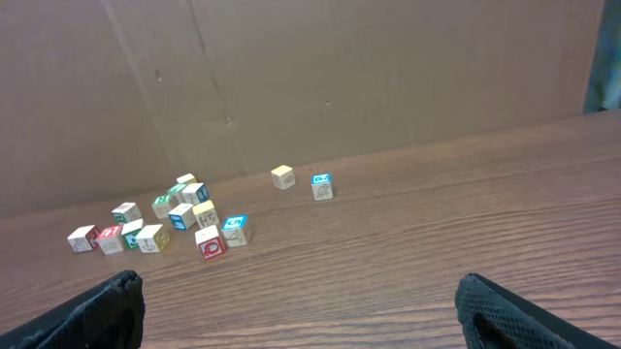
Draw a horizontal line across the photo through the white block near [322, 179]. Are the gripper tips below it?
Yes.
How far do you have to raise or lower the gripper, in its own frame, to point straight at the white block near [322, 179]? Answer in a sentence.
Shift 138 mm down.
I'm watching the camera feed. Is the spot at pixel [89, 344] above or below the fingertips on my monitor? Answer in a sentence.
The spot at pixel [89, 344] appears below the fingertips in the picture.
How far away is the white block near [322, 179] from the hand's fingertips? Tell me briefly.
389 mm away.
